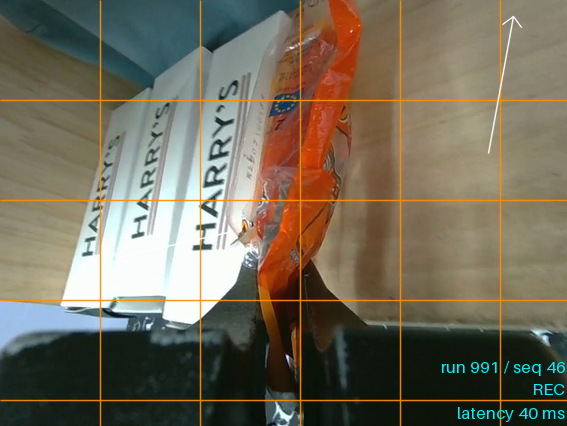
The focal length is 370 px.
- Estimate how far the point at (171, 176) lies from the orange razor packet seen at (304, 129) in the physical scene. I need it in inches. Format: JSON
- {"estimate_in": 4.7}
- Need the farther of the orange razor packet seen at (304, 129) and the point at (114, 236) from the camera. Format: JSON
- {"estimate": "point at (114, 236)"}
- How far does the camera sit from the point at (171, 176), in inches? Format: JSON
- {"estimate_in": 8.5}
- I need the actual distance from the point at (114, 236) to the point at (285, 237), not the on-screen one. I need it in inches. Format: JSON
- {"estimate_in": 7.0}
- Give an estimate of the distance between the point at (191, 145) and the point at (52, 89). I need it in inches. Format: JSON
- {"estimate_in": 5.9}
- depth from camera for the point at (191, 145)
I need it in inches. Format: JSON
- {"estimate_in": 8.3}
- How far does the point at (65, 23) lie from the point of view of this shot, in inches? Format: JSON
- {"estimate_in": 10.4}
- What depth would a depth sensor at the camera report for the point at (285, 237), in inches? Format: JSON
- {"estimate_in": 4.1}
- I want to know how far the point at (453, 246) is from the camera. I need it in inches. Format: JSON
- {"estimate_in": 5.4}
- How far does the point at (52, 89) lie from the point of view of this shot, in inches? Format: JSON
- {"estimate_in": 11.0}
